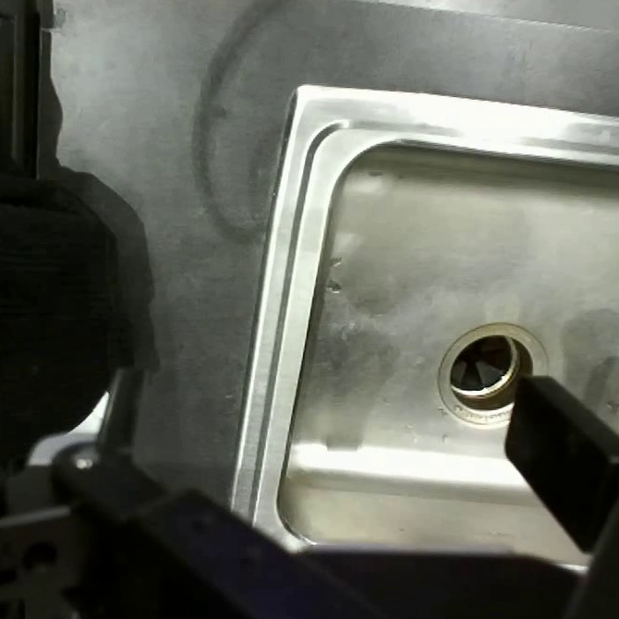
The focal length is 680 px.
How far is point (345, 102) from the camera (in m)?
0.49
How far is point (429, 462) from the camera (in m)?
0.76
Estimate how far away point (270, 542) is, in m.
0.09
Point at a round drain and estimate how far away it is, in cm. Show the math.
Location: (498, 354)
Edges: (455, 414), (520, 329)
Apparent size = √((520 - 455)² + (414 - 329)²) = 107 px
True size ≈ 11.4 cm
Depth = focal length · true size / apparent size = 680 · 11.4 / 107 = 72.4 cm
